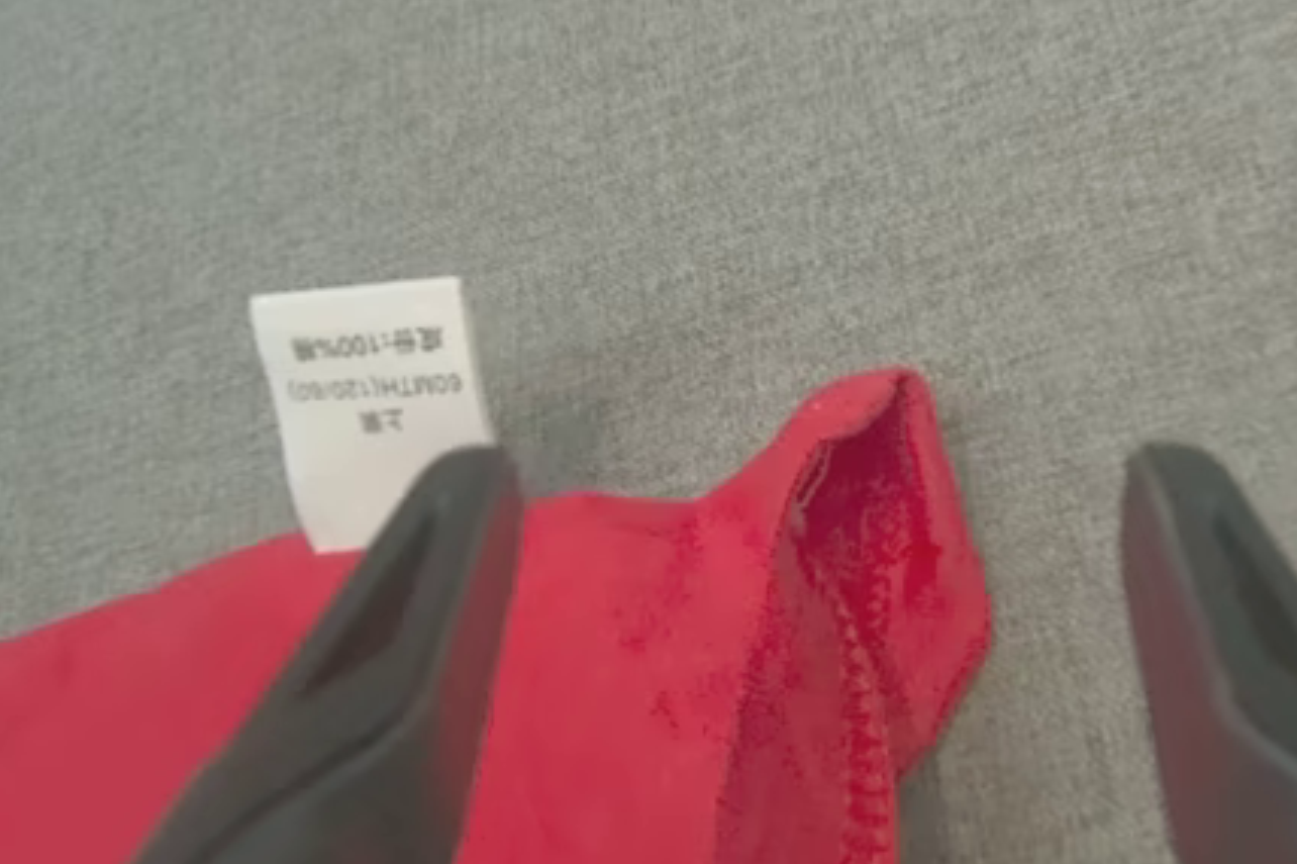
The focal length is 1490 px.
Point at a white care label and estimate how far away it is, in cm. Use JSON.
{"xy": [368, 347], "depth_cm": 16.3}
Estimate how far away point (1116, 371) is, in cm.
16.7
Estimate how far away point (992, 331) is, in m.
0.174
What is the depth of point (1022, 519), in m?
0.165
